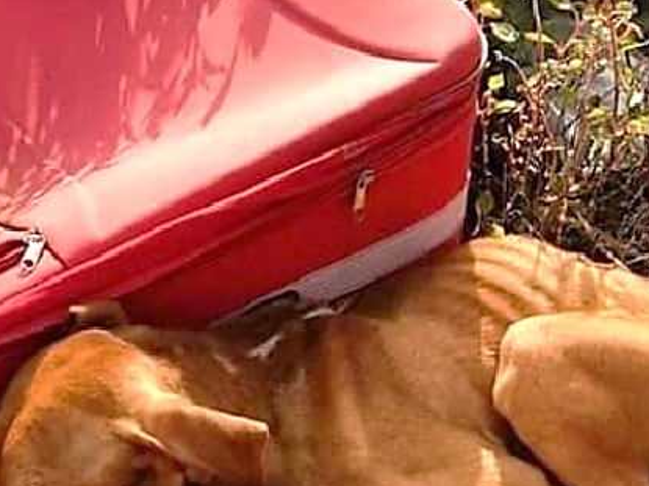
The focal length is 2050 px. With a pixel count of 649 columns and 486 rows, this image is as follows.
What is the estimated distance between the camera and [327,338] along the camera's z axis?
11.1 ft

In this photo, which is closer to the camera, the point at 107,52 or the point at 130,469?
the point at 130,469

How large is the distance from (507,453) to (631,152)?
1.10 meters

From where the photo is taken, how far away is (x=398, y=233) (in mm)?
3513

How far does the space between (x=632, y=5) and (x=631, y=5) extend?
141mm

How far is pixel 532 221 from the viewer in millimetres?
4140

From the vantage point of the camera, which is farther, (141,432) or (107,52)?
(107,52)

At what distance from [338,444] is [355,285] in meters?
0.35

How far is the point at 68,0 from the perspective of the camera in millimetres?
3838

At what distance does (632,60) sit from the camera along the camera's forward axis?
4.41 metres

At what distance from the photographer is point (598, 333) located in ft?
11.0

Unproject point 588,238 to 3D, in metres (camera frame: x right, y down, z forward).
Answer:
(0.53, -0.01, 4.14)

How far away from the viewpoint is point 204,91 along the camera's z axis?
3597mm

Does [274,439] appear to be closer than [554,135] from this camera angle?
Yes

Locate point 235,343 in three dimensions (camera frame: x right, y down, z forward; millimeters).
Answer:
(-145, 163, 3342)

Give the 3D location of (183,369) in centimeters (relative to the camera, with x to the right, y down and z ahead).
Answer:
(-22, 20, 321)

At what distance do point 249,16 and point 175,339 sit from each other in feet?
2.37

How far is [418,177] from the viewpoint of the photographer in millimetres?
3449

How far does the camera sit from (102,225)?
3.28 metres

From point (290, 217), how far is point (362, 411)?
0.33 metres

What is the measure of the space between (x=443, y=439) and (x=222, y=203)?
0.52 meters
